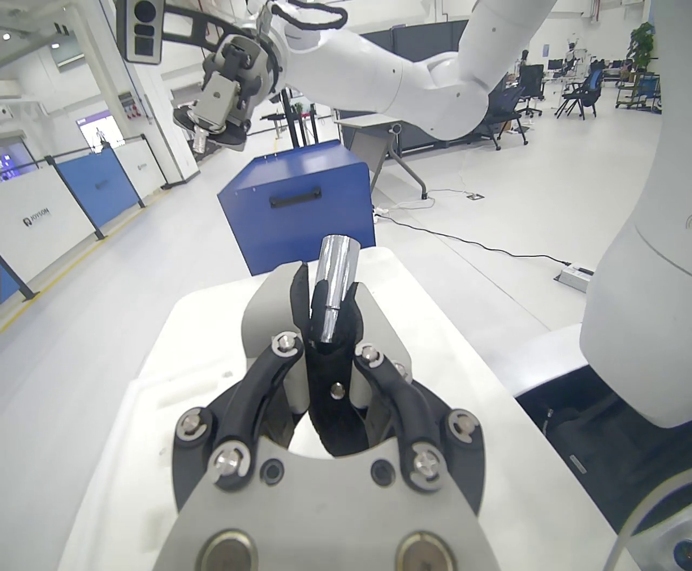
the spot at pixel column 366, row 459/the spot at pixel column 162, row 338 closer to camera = The spot at pixel column 366, row 459.
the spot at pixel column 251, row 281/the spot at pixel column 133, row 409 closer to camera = The spot at pixel column 133, row 409.
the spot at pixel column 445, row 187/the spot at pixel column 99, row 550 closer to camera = The spot at pixel column 99, row 550.
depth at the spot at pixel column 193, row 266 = 2.232 metres.
